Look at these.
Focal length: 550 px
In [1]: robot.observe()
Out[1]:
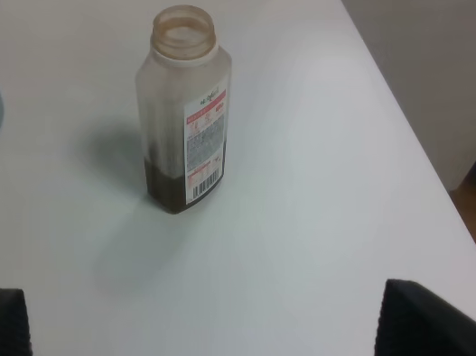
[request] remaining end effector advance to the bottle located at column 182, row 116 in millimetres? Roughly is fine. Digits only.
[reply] 233
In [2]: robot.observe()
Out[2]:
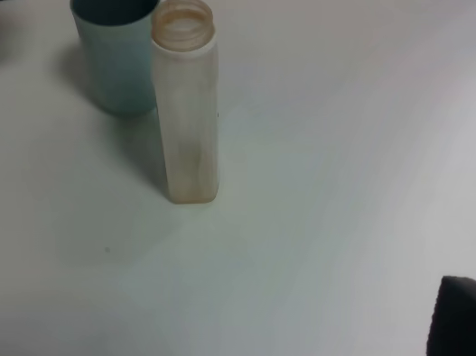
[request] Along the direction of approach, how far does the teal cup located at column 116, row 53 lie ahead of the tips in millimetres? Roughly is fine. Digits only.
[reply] 328
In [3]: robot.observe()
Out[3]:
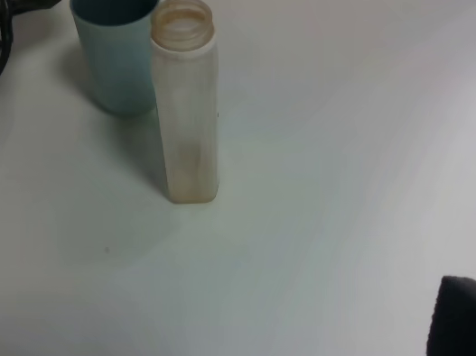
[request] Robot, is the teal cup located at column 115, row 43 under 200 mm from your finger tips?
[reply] no
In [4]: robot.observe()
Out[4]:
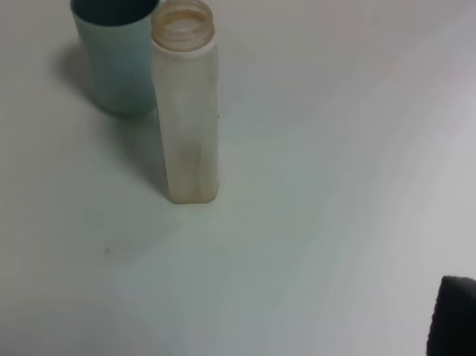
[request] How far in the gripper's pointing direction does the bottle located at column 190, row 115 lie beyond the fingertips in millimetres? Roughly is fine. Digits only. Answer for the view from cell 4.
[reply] 234
